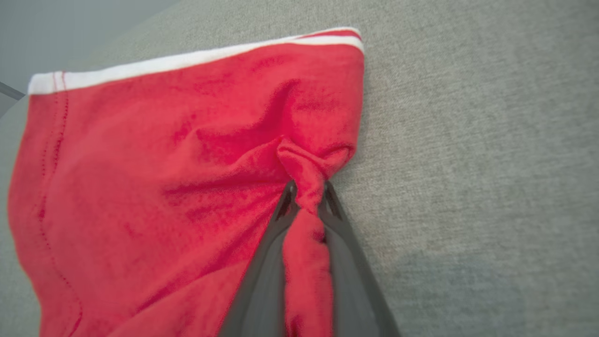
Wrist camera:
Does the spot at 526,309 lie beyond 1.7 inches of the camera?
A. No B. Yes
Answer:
B
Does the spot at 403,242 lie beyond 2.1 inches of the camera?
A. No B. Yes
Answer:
B
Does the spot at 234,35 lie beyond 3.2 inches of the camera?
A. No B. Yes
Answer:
B
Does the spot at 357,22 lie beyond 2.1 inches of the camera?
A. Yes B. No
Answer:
A
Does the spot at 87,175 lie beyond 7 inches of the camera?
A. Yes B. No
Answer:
B
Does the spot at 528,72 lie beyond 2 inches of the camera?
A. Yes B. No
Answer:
A
